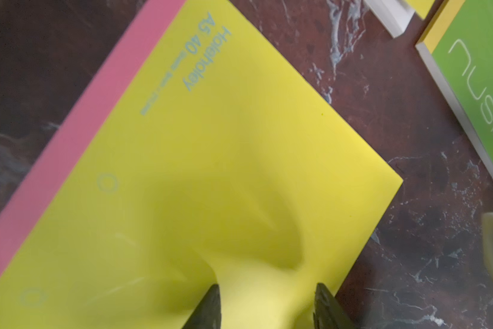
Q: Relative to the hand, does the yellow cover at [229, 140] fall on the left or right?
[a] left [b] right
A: a
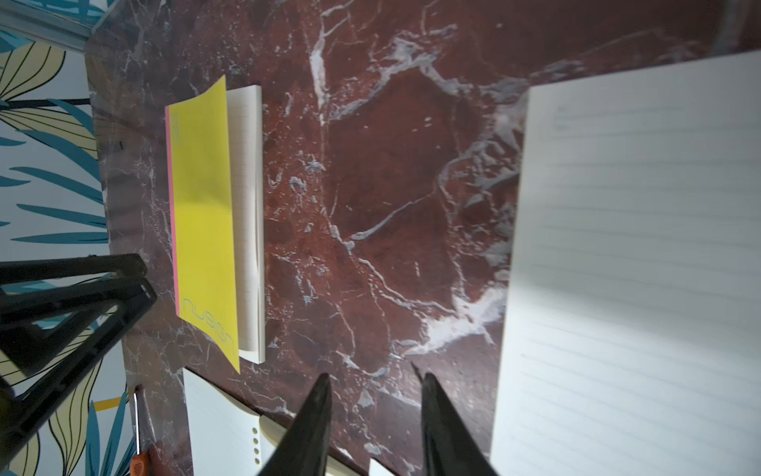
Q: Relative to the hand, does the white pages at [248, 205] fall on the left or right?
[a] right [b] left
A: b
